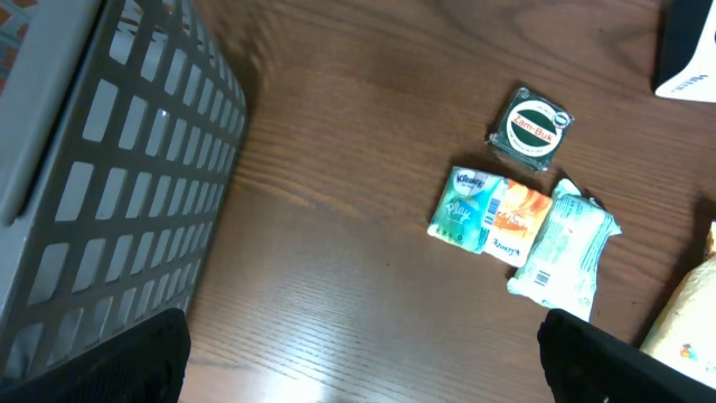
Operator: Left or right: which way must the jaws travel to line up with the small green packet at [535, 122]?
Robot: right
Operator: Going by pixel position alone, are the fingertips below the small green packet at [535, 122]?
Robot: yes
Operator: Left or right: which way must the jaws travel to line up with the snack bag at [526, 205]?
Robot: right
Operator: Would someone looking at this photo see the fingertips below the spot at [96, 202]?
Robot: yes
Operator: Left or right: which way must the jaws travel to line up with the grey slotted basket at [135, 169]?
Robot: left
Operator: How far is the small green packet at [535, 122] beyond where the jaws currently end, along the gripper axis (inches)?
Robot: roughly 11.2 in
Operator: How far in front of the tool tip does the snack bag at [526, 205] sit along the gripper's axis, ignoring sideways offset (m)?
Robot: roughly 0.243 m
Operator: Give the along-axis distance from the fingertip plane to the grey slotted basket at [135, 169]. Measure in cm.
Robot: roughly 11.4 cm
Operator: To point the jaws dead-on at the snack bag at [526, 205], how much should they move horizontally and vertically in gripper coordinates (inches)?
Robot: 6.3 in right / 3.4 in down
